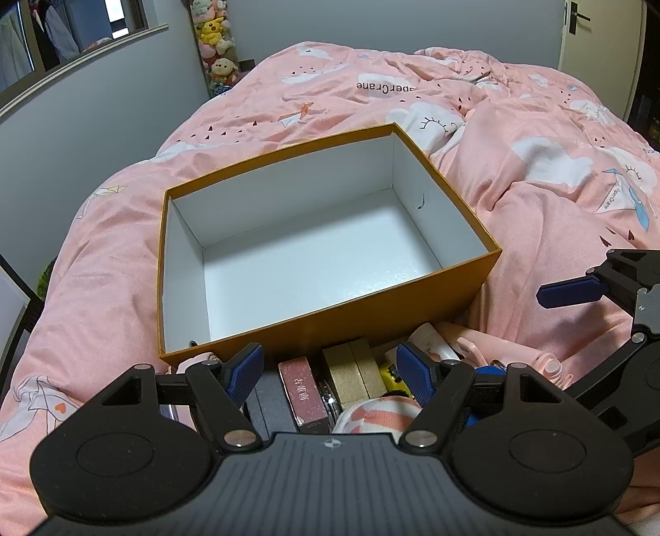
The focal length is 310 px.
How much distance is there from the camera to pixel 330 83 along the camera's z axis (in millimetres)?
710

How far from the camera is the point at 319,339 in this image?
0.26 m

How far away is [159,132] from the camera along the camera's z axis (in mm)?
1548

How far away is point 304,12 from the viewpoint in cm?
153.7

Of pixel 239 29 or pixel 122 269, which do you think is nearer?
pixel 122 269

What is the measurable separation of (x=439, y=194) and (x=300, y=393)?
24.1 centimetres

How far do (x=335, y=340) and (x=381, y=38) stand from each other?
2185 millimetres

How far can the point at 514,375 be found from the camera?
0.08 m

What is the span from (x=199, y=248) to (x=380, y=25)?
6.800 ft

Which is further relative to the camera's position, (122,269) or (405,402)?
(122,269)

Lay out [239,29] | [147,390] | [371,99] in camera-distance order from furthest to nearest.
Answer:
[239,29], [371,99], [147,390]

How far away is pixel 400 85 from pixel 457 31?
153.3cm

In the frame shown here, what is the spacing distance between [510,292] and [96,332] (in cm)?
39.3

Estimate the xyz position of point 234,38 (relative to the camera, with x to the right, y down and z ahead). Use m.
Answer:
(-0.739, -1.782, 1.718)

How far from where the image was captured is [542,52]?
52.81 inches

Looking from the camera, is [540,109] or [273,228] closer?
[273,228]

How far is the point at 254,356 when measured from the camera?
4.98 inches

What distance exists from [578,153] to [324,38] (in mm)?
2045

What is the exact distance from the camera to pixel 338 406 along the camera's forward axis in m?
0.25

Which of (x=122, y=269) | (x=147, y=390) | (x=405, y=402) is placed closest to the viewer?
(x=147, y=390)

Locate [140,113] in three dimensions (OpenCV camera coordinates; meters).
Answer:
(-1.113, -0.937, 1.340)

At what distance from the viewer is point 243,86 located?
0.85 meters

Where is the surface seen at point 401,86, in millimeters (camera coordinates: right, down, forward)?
(183, -496, 685)
